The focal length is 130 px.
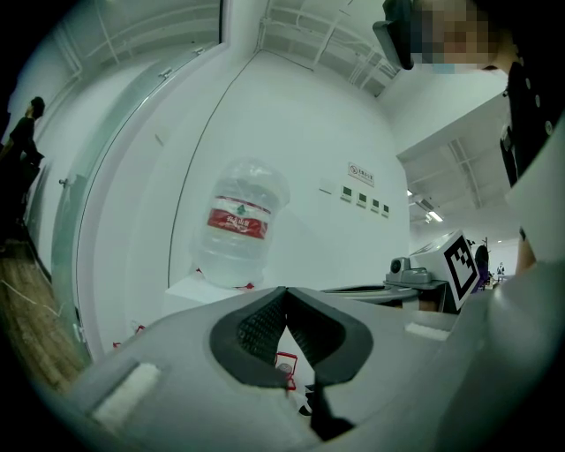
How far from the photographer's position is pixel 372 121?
1.010 meters

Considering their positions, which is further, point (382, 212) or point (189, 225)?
point (382, 212)

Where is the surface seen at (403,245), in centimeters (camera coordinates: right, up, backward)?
(100.7, -17.3, -88.5)

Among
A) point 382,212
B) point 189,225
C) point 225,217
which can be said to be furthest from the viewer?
point 382,212

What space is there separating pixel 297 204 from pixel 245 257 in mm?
415

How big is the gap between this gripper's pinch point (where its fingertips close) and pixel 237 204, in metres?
0.319

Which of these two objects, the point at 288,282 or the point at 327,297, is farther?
the point at 288,282

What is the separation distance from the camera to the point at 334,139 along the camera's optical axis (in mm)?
817

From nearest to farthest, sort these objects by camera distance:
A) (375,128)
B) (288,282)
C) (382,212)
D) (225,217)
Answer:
(225,217) < (288,282) < (382,212) < (375,128)

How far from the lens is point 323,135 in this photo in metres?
0.797

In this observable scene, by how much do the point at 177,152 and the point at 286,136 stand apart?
0.625 m

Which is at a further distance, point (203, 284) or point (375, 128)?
point (375, 128)

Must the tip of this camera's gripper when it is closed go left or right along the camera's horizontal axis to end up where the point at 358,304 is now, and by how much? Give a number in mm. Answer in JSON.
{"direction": "right", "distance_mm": 42}

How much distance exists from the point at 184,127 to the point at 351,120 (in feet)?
4.159

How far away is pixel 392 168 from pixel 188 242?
5.256 ft

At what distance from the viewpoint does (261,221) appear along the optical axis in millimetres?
412

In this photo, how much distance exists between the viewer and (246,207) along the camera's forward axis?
380mm

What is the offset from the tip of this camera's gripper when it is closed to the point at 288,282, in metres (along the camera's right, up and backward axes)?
(0.016, -0.228, -0.518)

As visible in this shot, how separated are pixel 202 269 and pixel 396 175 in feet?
5.085

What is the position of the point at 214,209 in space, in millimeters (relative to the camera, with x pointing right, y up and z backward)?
(-209, 47, -376)

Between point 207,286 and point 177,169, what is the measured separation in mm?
574

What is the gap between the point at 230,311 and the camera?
67mm

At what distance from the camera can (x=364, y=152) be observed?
88.3 cm

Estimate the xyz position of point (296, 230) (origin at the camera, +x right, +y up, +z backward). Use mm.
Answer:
(65, -29, -673)

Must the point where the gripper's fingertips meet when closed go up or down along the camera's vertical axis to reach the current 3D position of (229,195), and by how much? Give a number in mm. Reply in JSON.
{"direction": "up", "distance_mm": 141}

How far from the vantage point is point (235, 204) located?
372mm

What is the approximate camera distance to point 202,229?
379mm
